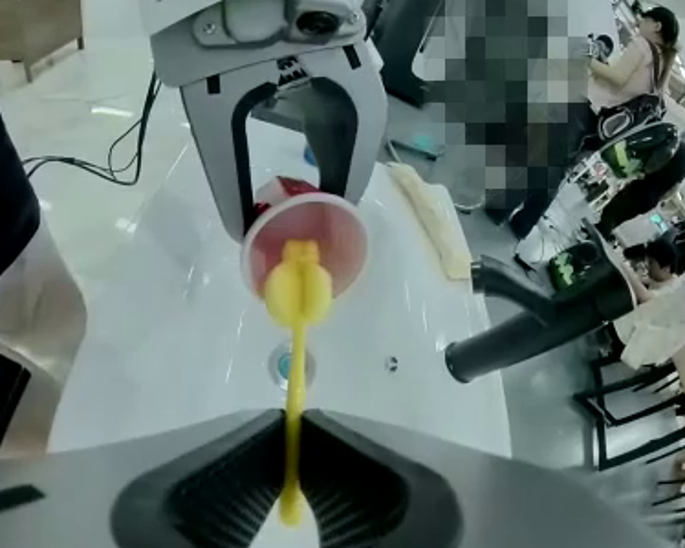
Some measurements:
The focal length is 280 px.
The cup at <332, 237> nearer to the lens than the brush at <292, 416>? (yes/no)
No.
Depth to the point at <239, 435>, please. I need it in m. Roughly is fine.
0.08 meters.
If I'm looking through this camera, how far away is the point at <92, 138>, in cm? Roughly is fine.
104 centimeters.
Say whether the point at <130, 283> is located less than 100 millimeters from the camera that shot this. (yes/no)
No.
